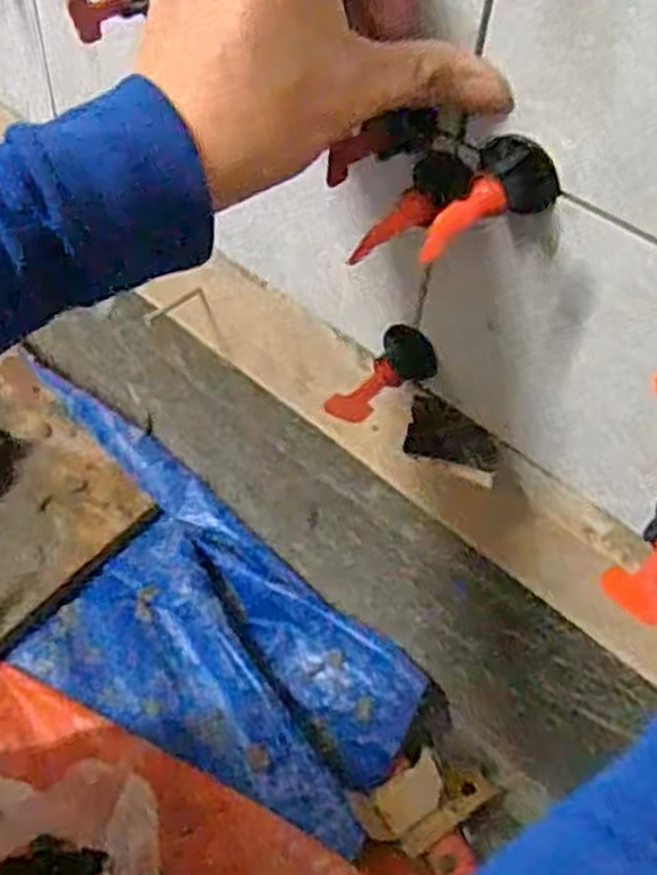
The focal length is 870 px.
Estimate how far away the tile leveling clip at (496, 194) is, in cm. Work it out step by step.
Opposite edges: (420, 247), (560, 184)
Physical size ≈ 5.7 cm
Size in pixels = √((560 − 420)² + (247 − 184)²) = 154 px
Distance = focal length × physical size / size in pixels = 870 × 5.7 / 154 = 32.2 cm
